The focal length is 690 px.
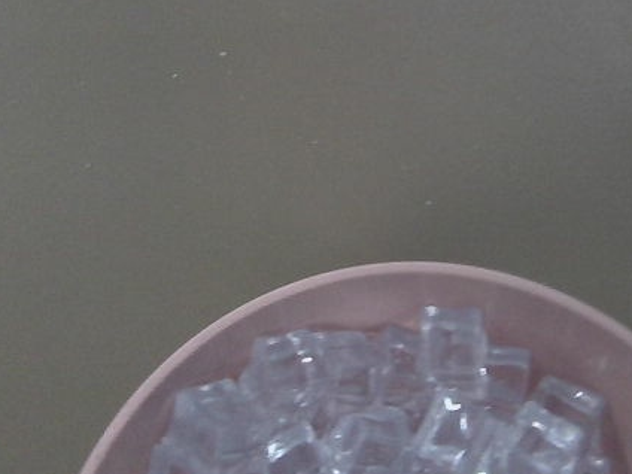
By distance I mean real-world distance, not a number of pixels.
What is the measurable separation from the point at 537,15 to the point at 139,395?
26.1 cm

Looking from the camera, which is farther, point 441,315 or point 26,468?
point 26,468

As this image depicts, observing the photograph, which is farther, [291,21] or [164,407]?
[291,21]

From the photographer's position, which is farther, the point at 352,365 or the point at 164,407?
the point at 352,365

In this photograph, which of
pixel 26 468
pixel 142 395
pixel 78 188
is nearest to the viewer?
pixel 142 395

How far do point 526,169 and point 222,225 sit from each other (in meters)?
0.141

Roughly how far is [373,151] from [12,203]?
0.164 meters

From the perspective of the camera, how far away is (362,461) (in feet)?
0.735

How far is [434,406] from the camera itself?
22.3cm

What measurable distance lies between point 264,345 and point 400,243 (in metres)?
0.107

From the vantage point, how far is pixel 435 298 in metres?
0.220

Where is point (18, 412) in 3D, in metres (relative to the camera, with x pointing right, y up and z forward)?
(-0.122, -0.072, 0.295)

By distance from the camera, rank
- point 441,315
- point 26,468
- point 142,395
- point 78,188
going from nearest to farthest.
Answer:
1. point 142,395
2. point 441,315
3. point 26,468
4. point 78,188

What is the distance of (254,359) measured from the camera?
0.221 meters

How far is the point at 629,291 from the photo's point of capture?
0.296m

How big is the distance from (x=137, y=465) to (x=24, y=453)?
0.340 ft

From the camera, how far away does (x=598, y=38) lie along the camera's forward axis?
13.03 inches

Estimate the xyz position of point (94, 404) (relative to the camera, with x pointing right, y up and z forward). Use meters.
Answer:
(-0.091, -0.069, 0.294)

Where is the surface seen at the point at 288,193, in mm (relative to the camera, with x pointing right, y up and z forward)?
(-12, 20, 317)

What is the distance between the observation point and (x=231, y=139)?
12.81 inches

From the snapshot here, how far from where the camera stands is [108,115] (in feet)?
1.088

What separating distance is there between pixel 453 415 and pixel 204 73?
0.664 feet

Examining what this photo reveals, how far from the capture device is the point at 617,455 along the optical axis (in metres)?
0.234
